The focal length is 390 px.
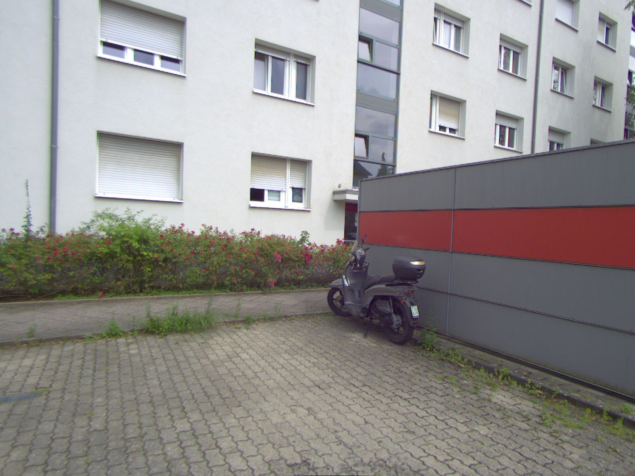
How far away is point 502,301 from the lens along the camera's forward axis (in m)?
4.43

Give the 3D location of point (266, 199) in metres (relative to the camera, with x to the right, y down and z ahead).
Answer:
(-1.37, -1.00, 10.71)

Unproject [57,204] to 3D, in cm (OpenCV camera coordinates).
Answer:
(-530, -67, 825)

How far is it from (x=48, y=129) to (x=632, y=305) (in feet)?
31.9

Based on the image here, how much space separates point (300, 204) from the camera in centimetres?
1118

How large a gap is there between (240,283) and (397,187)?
4.10m

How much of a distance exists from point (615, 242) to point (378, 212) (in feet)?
11.8

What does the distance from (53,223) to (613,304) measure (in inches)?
370

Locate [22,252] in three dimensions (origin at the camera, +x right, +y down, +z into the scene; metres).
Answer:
(-4.83, 0.22, 6.63)

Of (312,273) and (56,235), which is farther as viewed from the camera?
(312,273)

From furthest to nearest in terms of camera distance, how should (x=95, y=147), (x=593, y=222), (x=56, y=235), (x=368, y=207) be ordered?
(x=95, y=147), (x=56, y=235), (x=368, y=207), (x=593, y=222)

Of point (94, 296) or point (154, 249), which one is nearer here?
point (94, 296)

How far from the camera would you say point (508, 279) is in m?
4.38

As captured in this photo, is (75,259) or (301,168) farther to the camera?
(301,168)

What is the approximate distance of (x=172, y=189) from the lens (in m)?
9.51

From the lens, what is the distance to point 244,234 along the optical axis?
9.01 m

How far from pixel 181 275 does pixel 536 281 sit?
771cm

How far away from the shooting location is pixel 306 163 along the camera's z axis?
439 inches

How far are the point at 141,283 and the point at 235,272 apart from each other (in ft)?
5.94

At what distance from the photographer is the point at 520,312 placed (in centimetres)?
424

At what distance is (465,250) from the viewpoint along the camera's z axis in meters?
4.97

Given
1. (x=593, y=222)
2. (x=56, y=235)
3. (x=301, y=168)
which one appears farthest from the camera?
(x=301, y=168)

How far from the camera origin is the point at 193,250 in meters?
8.60
